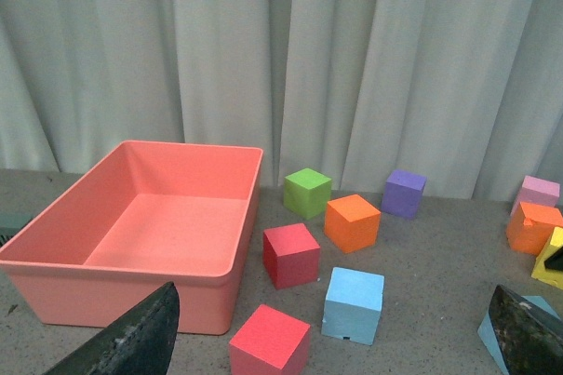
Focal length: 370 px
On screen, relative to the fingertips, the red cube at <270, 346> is lower.
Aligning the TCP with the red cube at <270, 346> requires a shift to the left.
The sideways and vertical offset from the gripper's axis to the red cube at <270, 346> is 3.6 centimetres to the left and 20.7 centimetres down.
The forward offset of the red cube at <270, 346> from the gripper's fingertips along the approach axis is 17.1 centimetres.
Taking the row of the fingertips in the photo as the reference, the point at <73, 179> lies above it.
